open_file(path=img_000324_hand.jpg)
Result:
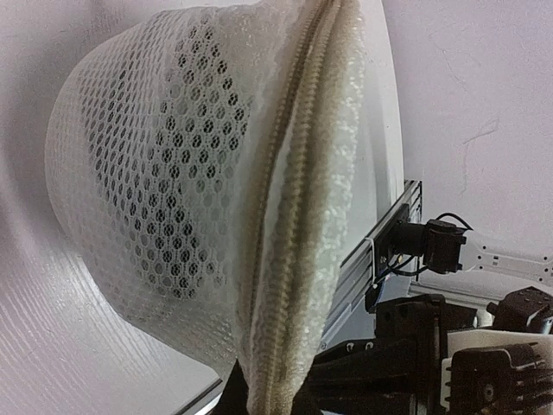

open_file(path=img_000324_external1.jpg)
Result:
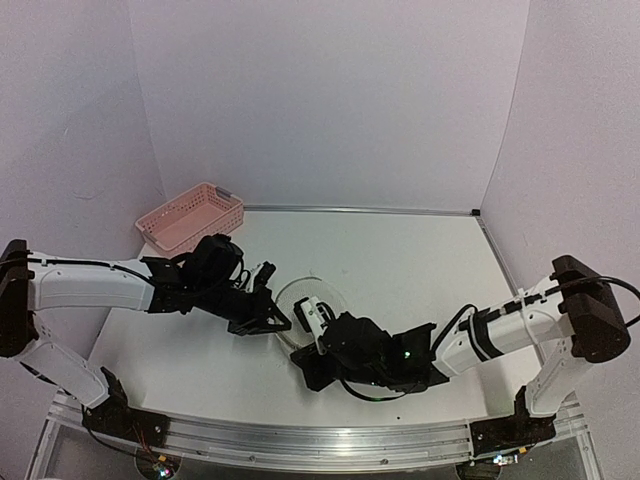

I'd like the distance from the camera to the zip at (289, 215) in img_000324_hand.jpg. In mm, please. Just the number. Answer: 61
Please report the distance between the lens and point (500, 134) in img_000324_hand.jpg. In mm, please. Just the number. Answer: 480
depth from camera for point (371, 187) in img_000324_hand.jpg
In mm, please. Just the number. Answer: 476
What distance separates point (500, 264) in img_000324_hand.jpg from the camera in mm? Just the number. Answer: 361
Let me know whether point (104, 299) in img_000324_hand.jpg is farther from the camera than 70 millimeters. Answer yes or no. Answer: yes
